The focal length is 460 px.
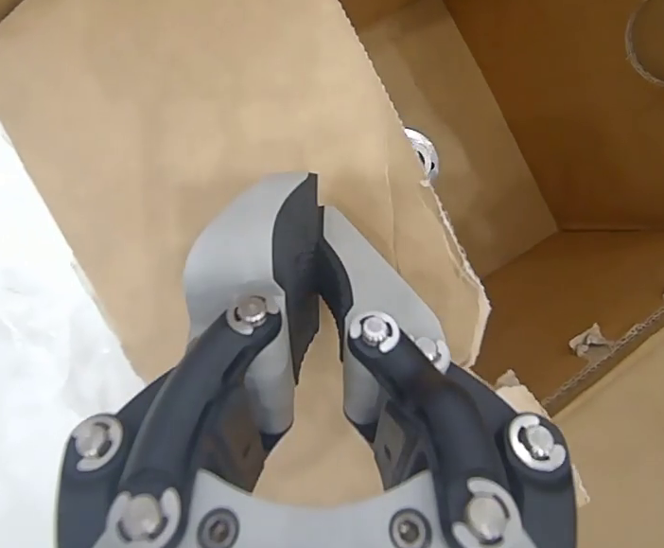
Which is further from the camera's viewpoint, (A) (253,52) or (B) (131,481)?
(A) (253,52)

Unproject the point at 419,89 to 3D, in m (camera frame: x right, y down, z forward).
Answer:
(0.071, -0.149, 0.351)

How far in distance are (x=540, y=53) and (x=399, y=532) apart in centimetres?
33.1

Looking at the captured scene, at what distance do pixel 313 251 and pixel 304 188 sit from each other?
0.02 metres

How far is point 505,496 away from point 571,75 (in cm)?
30.9

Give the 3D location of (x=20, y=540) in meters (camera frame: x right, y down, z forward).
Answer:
(-0.210, 0.181, 0.310)

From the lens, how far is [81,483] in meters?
0.07

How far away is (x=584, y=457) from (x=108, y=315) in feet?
0.67

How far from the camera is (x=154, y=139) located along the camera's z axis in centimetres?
14.2

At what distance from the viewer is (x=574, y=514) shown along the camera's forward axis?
2.84 inches

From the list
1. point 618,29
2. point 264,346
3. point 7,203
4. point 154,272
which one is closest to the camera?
point 264,346

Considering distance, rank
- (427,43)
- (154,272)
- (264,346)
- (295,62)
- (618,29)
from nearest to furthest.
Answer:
(264,346) → (295,62) → (154,272) → (618,29) → (427,43)

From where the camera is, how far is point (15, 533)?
30.9cm

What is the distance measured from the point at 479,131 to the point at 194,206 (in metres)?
0.29

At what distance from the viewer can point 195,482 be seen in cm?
7.0

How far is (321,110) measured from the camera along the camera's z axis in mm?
133

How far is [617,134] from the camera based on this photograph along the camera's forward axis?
0.28m

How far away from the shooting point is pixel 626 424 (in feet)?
0.68

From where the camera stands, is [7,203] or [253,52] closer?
[253,52]

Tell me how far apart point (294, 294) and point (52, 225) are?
26.5cm

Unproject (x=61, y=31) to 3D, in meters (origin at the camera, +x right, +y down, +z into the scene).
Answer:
(-0.089, -0.079, 0.135)

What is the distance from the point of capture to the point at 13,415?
302 millimetres

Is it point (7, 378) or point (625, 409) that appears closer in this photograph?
point (625, 409)
